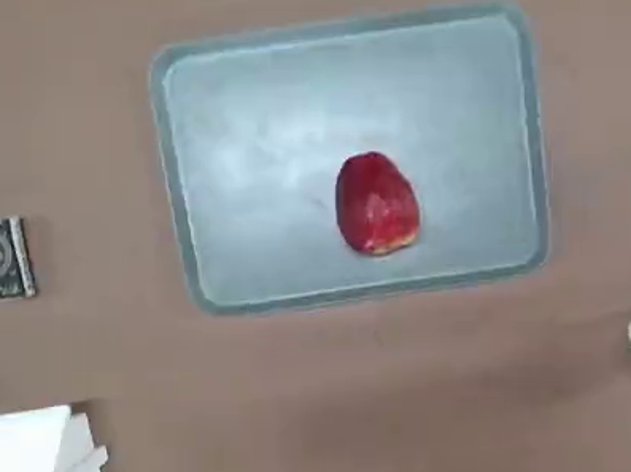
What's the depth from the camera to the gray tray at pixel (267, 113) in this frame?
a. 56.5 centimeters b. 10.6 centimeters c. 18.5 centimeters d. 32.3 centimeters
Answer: a
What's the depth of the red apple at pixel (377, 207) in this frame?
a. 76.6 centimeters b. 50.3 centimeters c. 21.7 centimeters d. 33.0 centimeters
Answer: b
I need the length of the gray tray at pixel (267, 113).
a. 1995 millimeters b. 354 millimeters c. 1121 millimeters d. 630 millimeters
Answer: b
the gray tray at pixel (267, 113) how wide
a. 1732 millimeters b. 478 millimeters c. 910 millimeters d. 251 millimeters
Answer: d
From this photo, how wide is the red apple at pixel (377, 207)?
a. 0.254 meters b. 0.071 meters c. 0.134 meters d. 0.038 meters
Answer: b
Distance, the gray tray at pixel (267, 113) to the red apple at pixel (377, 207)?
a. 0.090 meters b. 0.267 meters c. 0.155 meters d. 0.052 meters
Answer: c
